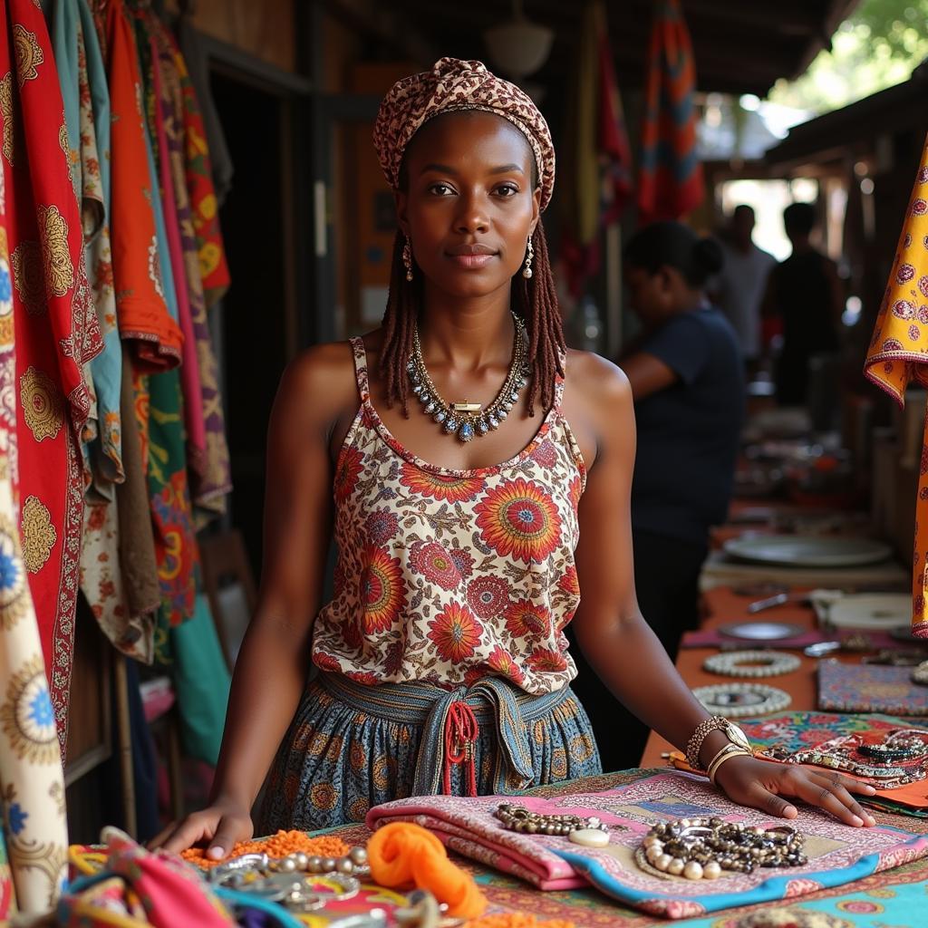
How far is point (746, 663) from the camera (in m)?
2.70
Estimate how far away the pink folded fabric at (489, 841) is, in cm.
148.3
